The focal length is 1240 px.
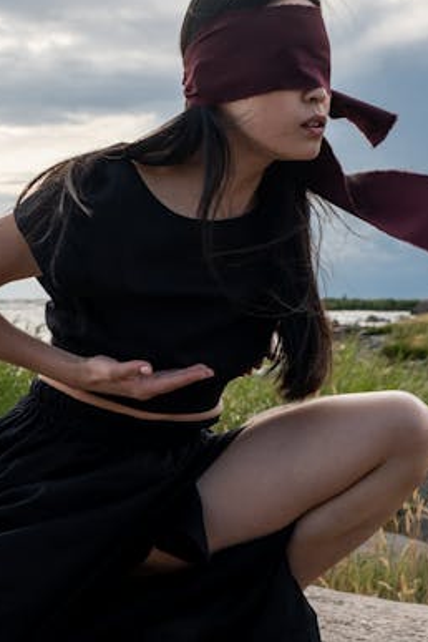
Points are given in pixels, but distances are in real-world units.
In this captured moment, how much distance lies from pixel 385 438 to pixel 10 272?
3.12ft

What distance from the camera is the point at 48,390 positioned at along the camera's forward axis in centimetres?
294

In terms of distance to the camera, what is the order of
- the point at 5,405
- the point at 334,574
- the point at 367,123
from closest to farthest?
the point at 367,123
the point at 334,574
the point at 5,405

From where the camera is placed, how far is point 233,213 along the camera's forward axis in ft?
9.42

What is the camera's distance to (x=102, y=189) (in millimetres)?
2782

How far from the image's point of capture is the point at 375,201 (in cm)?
318

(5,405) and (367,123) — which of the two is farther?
(5,405)

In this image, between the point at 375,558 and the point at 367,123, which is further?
the point at 375,558

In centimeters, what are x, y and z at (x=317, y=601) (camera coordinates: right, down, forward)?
(33, 90, 401)

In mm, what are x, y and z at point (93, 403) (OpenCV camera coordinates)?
(-276, 190, 2842)

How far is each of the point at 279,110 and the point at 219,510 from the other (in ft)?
3.00

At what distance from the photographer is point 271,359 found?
313 centimetres

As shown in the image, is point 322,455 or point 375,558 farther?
point 375,558

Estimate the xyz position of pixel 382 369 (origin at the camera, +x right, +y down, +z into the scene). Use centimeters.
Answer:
(139, 40, 1039)

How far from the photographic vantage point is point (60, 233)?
275 cm

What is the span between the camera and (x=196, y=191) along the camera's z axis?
2801 millimetres

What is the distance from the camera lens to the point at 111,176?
279 centimetres

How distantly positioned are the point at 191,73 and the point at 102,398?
77cm

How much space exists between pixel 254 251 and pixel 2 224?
0.59 meters

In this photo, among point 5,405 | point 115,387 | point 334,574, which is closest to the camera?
point 115,387

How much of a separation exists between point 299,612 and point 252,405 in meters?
5.80

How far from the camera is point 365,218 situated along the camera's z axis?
10.4ft

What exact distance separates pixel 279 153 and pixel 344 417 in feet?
2.06
